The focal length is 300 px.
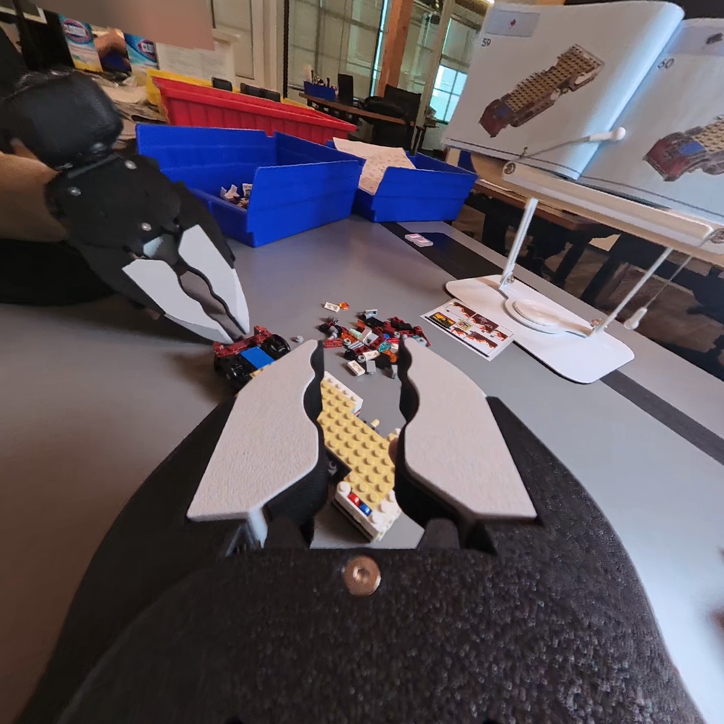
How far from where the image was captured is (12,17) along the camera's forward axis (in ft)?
5.621

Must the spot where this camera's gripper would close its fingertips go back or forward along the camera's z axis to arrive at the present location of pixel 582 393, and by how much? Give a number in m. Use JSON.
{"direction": "forward", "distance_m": 0.174}

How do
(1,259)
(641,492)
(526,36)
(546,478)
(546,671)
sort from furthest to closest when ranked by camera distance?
(526,36), (1,259), (641,492), (546,478), (546,671)

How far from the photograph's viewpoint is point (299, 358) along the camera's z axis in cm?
11.2

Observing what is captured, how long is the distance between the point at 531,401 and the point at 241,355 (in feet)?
0.874

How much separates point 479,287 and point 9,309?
0.525 metres

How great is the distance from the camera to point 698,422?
31.9 centimetres

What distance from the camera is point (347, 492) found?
171 millimetres

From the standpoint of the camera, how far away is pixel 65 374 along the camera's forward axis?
0.715ft

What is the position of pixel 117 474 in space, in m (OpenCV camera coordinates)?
(-0.141, 0.065, 0.174)

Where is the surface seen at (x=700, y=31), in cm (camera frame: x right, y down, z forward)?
(27.0, -26.4, 24.2)

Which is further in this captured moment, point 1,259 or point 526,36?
point 526,36

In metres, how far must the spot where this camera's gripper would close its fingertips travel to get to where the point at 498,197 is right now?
1.910

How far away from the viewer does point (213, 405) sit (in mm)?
222

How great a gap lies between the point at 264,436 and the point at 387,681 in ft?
0.179

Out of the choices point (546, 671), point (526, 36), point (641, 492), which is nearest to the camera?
point (546, 671)

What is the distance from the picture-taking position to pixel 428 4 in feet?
16.006

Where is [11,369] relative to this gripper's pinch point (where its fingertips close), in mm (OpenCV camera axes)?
(-245, 14, 68)

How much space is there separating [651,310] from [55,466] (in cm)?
376.8

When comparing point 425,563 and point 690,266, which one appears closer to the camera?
point 425,563

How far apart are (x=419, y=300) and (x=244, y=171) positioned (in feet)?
1.460

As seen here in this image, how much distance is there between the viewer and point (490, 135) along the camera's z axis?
34.5 centimetres

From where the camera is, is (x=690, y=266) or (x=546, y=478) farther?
(x=690, y=266)

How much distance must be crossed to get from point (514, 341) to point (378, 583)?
37.5cm

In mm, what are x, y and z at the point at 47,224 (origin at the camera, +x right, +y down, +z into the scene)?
(-261, -114, 252)

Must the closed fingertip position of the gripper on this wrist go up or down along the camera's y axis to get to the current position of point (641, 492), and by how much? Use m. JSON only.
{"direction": "down", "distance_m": 0.109}

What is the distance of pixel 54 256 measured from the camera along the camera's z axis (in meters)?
0.288
